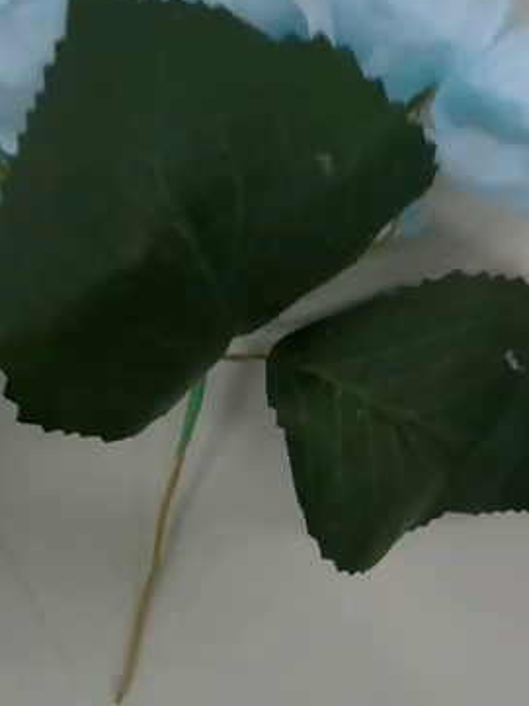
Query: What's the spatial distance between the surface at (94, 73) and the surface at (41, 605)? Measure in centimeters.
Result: roughly 24.9 cm
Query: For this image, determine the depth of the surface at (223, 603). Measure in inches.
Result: roughly 11.5 in
